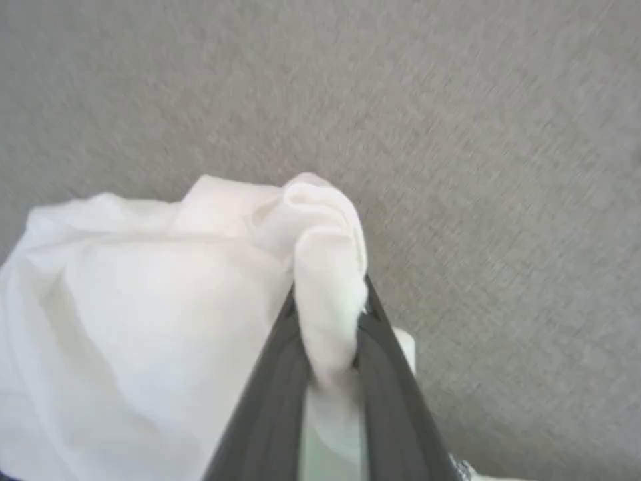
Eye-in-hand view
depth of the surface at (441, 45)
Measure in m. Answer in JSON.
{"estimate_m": 0.134}

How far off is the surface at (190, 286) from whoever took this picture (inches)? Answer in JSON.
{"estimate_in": 4.8}

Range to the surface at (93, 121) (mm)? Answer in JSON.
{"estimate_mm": 147}

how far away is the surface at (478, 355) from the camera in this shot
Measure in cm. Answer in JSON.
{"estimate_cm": 13.4}

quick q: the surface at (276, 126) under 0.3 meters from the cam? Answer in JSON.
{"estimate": true}

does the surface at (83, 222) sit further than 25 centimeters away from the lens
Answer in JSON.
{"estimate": false}

